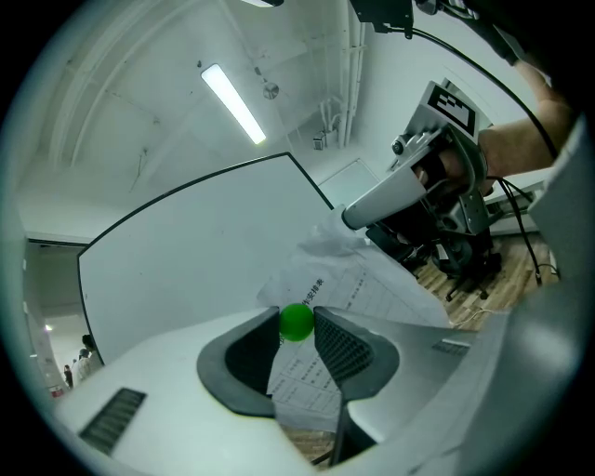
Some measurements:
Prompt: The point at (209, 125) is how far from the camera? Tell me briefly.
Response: Approximately 5.1 feet.

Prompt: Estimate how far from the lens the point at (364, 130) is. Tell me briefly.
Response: That's 7.5 feet.

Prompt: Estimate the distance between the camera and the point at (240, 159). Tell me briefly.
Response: Somewhere near 8.0 feet.

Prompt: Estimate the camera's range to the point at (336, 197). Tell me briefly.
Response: 8.4 feet.

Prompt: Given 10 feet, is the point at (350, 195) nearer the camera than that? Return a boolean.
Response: True

